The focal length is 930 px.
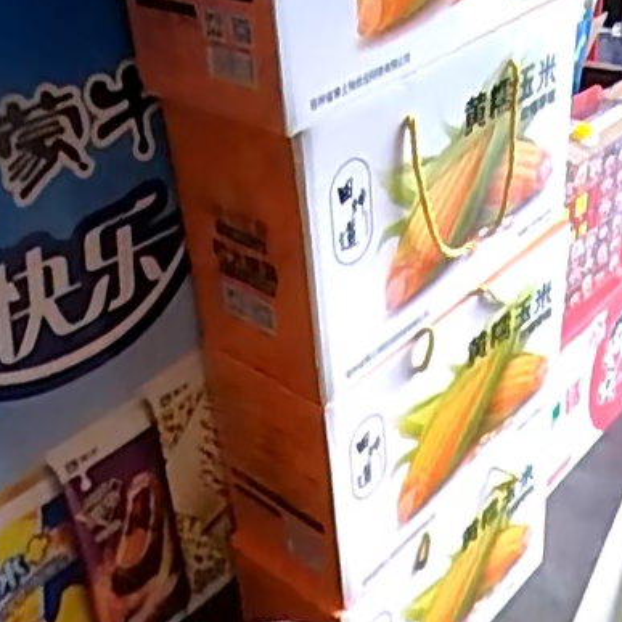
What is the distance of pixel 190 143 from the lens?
2.097 feet

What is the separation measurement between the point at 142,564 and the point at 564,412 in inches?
21.16

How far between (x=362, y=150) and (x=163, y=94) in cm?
14.0

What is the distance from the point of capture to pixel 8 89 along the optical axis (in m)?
0.580

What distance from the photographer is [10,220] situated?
1.982 ft

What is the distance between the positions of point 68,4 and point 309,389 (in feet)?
1.023

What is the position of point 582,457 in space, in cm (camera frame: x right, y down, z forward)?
(34.4, 18.3, 119.5)

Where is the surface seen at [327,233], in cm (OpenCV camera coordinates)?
(1.1, -5.2, 61.5)

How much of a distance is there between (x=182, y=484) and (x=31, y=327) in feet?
0.753

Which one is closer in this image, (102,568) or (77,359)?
(77,359)

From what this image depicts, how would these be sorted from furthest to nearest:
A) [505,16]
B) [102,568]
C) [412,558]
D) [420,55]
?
[412,558] > [102,568] > [505,16] > [420,55]

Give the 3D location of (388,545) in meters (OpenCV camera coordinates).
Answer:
(0.066, 0.197, 0.810)

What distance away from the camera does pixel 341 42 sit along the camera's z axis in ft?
1.823

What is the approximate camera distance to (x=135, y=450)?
75.5cm

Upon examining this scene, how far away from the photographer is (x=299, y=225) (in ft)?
2.010

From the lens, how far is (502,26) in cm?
67.1

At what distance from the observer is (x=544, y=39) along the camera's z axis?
2.347ft

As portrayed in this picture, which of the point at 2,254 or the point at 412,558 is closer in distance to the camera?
the point at 2,254

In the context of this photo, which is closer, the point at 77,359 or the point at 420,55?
the point at 420,55

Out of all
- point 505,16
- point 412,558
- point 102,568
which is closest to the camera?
point 505,16

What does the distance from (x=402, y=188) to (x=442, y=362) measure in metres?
0.179

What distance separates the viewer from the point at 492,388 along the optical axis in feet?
2.774

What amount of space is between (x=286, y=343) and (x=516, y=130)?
256 mm
